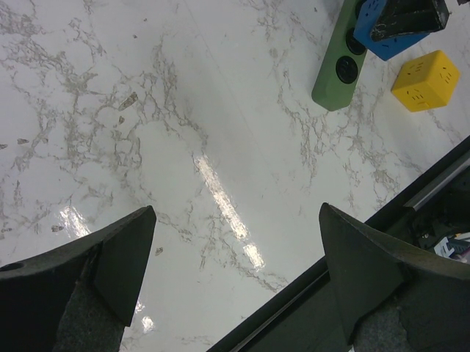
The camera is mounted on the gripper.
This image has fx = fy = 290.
1. Counting pixel columns from the left edge, does the long green power strip come after the middle column?
yes
2. In a copy of this image mirrored top-to-bottom, is the yellow block near (427, 81) to the left or right of the long green power strip?
right
3. If only the left half of the picture were blacked out, would the yellow block near (427, 81) be mostly blacked out too?
no
